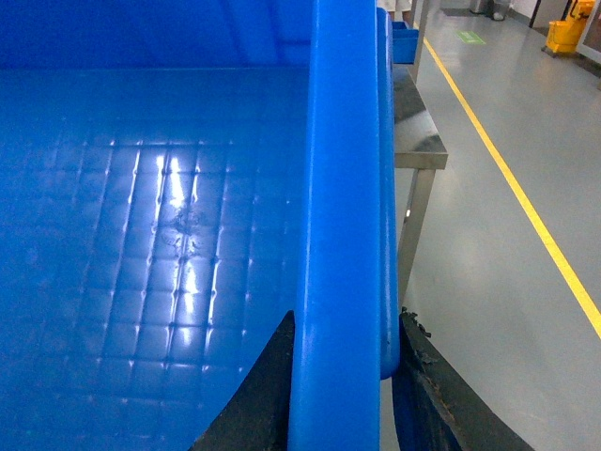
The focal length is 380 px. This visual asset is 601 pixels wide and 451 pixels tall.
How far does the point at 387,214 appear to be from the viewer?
7.7 centimetres

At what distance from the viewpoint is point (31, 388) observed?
22.9 cm

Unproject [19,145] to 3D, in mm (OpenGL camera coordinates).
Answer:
(-217, 67, -282)

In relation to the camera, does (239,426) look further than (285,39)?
No

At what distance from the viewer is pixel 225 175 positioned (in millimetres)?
252

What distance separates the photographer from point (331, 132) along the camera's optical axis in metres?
0.082

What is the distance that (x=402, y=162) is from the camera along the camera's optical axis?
32.14 inches

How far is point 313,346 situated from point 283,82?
24.6 centimetres

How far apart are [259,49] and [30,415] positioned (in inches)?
10.96

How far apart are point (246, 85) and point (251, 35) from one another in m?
0.034

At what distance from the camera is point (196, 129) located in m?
0.265

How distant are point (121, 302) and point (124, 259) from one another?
0.027 m

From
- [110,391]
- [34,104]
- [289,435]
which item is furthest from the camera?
[34,104]

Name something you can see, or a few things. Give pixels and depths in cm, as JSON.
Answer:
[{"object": "metal table", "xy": [418, 141], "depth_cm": 84.6}]

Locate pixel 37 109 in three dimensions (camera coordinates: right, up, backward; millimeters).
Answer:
(-212, 98, -294)

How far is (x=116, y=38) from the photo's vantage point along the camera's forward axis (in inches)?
10.94

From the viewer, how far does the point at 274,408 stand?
0.064 metres

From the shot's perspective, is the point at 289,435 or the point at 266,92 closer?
the point at 289,435
